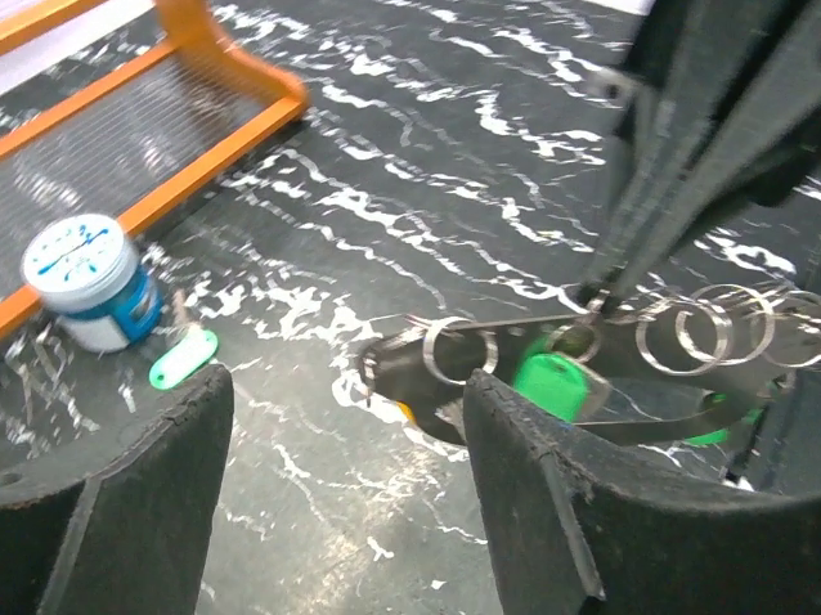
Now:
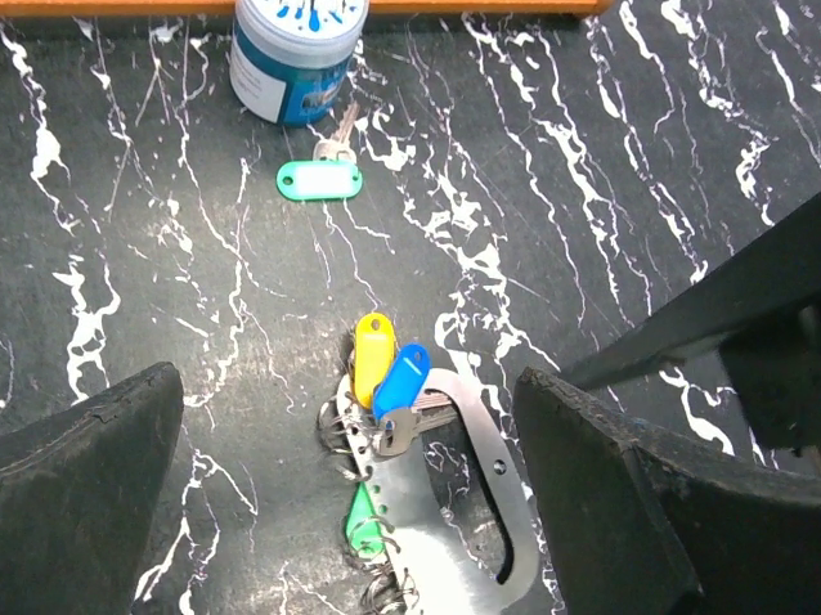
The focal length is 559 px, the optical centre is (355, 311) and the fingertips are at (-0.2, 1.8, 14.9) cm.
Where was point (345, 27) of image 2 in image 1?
[115, 252]
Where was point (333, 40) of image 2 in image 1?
[113, 265]
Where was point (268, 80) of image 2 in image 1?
[97, 323]
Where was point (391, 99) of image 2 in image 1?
[203, 268]
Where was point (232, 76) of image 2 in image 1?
[77, 339]
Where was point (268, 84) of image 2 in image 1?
[99, 325]
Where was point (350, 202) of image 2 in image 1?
[217, 356]
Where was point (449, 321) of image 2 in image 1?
[344, 382]
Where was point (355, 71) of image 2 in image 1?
[165, 270]
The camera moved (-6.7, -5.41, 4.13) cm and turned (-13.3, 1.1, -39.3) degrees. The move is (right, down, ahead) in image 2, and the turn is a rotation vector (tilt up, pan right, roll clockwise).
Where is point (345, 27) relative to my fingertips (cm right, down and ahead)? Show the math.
Match in image 1: (115, 252)
Lens distortion: small
Without the rotation = (115, 252) rotated by (13.3, -1.1, 39.3) degrees = (228, -36)
Disparity in x = 228 - 345 = -117 px
Pixels from centre = 228 - 355 = -127 px
Depth = (focal length * move right - pixels from centre * move ahead) / disparity = (559 * (-6.7) - (-127) * 4.13) / (-117) = (-3745.3 - (-524.51)) / (-117) = -3220.79 / (-117) = 27.5 cm
Right of the camera = (x - centre x) * depth / focal length = (345 - 355) * 27.5 / 559 = -0.5 cm
Down from the camera = (y - centre y) * depth / focal length = (27 - 311) * 27.5 / 559 = -14.0 cm
Offset = (right, down, depth) - fingertips = (-0.5, -14.0, 27.5) - (-0.2, 1.8, 14.9) = (-0.3, -15.8, 12.6) cm
Between the fingers? no
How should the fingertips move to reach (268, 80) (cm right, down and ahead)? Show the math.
Match in image 1: (97, 323)
Lens distortion: small
Without the rotation = (97, 323) rotated by (13.3, -1.1, 39.3) degrees = (168, 17)
Disparity in x = 168 - 268 = -100 px
Pixels from centre = 168 - 355 = -187 px
Depth = (focal length * move right - pixels from centre * move ahead) / disparity = (559 * (-6.7) - (-187) * 4.13) / (-100) = (-3745.3 - (-772.31)) / (-100) = -2972.99 / (-100) = 29.7 cm
Right of the camera = (x - centre x) * depth / focal length = (268 - 355) * 29.7 / 559 = -4.6 cm
Down from the camera = (y - centre y) * depth / focal length = (80 - 311) * 29.7 / 559 = -12.3 cm
Offset = (right, down, depth) - fingertips = (-4.6, -12.3, 29.7) - (-0.2, 1.8, 14.9) = (-4.4, -14.1, 14.8) cm
Between the fingers? no
